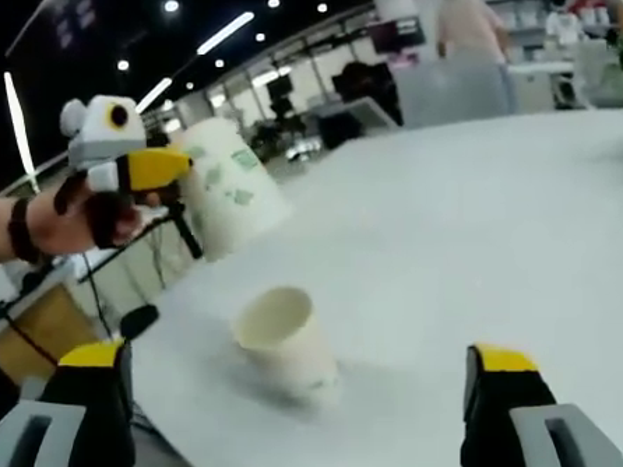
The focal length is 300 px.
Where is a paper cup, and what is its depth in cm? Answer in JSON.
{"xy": [235, 202], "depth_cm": 17.4}
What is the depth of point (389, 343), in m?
0.289
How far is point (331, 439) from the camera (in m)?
0.209
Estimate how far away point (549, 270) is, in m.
0.257
